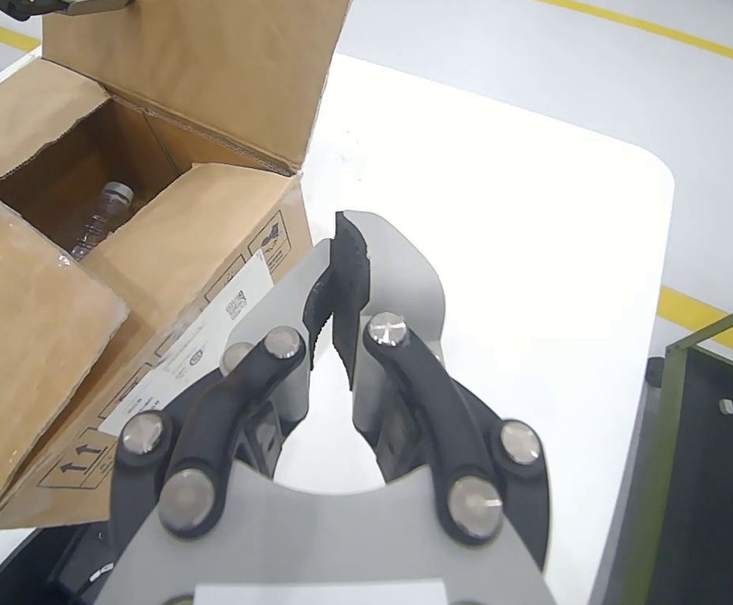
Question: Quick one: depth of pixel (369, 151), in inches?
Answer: Approximately 17.8 in

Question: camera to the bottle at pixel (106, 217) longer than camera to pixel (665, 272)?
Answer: No

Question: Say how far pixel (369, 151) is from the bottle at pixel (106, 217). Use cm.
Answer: Approximately 30.1 cm

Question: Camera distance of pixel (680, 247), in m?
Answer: Approximately 1.118 m

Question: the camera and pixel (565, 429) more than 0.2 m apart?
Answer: Yes

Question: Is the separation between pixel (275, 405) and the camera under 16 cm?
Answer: Yes

